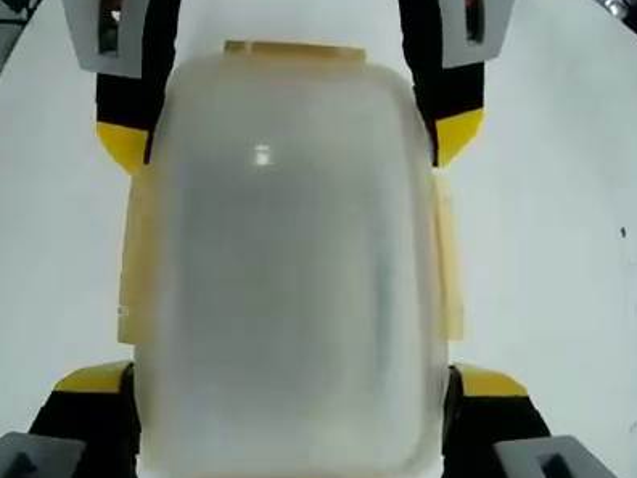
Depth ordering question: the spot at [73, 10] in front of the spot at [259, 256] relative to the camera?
yes
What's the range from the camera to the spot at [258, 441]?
110 mm
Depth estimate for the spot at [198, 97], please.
127 mm
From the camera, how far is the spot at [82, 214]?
165 mm
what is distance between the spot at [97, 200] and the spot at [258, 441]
157 mm
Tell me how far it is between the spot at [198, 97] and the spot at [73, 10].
72 mm
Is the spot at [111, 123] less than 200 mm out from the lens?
yes
